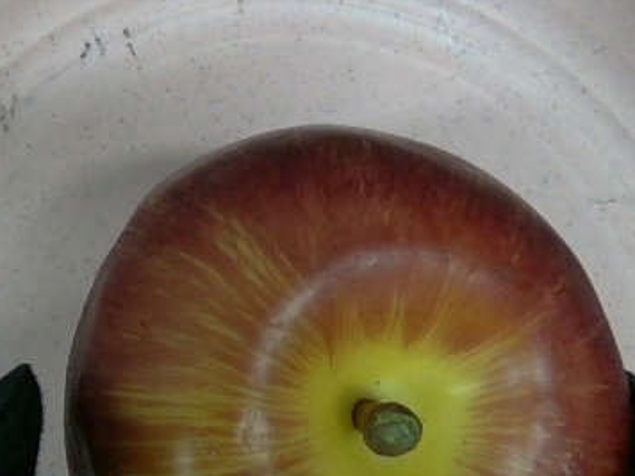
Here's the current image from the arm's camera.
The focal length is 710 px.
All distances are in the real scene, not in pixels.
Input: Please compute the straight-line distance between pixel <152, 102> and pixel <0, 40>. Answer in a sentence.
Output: It's about 3.3 centimeters.
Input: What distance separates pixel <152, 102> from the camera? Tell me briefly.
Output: About 15.4 centimeters.
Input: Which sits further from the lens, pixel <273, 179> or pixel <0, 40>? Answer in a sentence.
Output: Pixel <0, 40> is deeper.
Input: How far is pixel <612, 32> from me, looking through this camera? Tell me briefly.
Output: Approximately 17.0 centimeters.
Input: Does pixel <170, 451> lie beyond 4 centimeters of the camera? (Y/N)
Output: Y
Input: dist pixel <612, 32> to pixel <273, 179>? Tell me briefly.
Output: Roughly 11.8 centimeters in a straight line.
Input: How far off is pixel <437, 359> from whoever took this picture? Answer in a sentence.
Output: The camera is 8.3 centimeters from pixel <437, 359>.
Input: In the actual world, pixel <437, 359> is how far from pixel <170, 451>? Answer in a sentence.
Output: The distance is about 3.2 centimeters.
